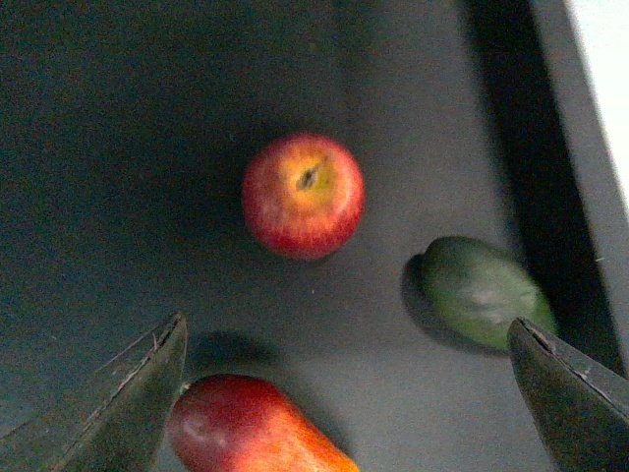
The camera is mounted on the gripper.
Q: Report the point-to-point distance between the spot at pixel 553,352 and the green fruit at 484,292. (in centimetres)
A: 15.7
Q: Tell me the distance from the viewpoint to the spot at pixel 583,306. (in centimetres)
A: 23.4
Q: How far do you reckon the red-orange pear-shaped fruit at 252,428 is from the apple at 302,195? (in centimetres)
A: 12.7
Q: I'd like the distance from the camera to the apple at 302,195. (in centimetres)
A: 21.8
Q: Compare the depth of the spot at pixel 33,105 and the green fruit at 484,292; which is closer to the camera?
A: green fruit at 484,292
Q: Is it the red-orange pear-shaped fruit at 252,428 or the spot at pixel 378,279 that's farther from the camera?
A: spot at pixel 378,279
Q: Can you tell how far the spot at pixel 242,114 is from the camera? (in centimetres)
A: 30.3
